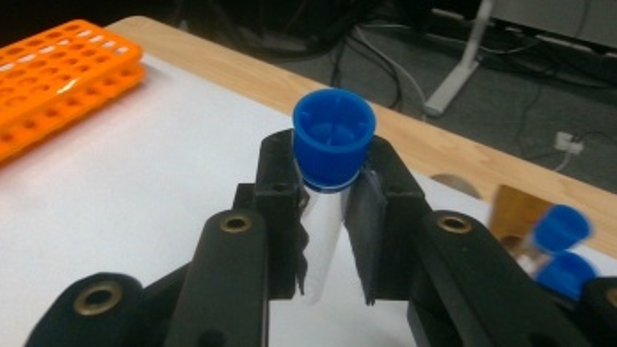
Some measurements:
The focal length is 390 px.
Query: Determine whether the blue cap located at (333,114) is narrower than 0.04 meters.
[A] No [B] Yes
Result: [B]
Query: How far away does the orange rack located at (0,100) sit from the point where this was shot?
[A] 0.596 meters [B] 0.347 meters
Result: [B]
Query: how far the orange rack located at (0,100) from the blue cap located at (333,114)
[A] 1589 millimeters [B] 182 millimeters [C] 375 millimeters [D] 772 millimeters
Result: [C]
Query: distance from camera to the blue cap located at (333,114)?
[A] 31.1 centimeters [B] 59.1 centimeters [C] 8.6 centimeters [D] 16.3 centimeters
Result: [C]
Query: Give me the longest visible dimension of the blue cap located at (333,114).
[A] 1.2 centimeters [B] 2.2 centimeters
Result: [B]
